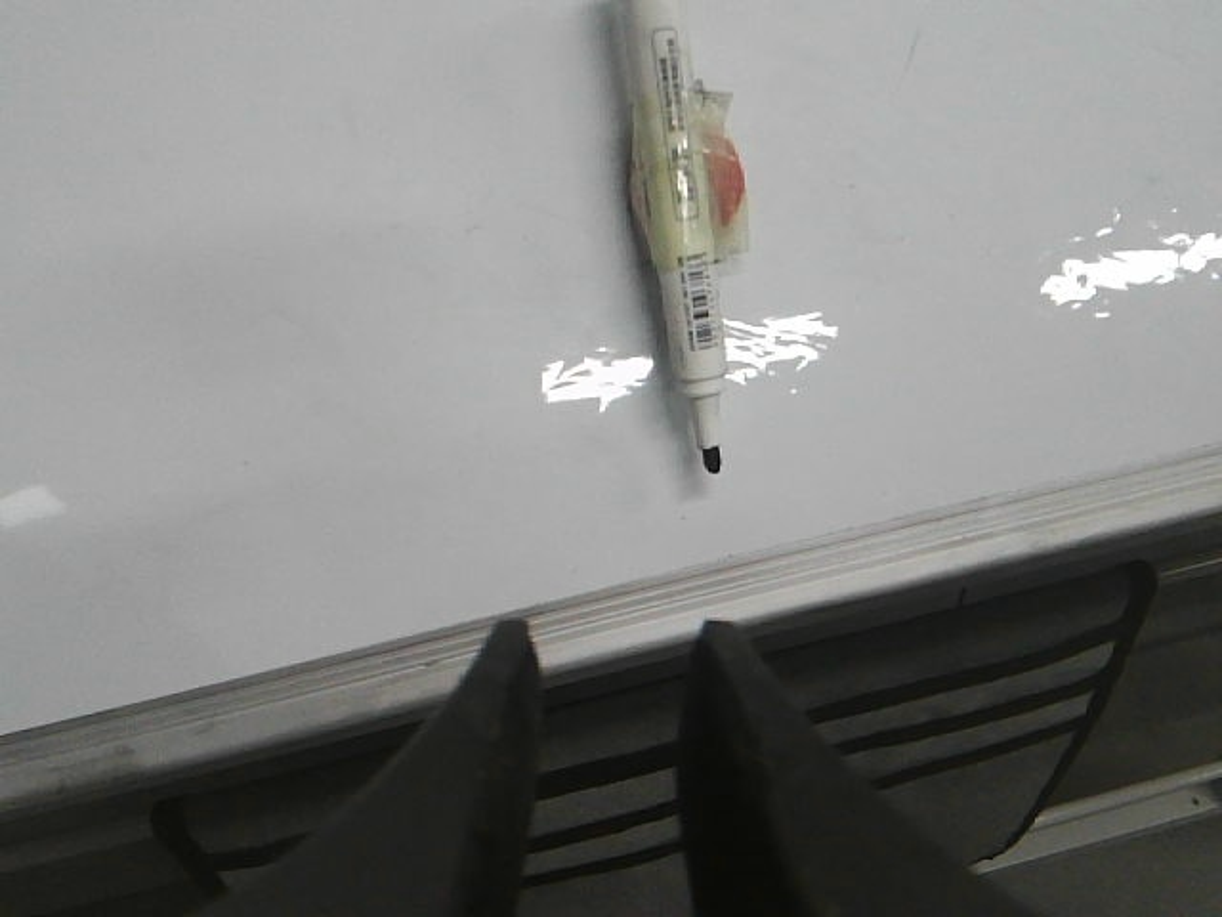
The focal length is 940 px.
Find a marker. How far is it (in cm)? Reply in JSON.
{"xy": [669, 157], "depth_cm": 23.2}
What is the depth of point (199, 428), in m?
0.248
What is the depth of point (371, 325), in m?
0.250
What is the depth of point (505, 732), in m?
0.092
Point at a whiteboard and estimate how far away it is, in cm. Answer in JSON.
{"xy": [329, 295], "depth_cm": 24.8}
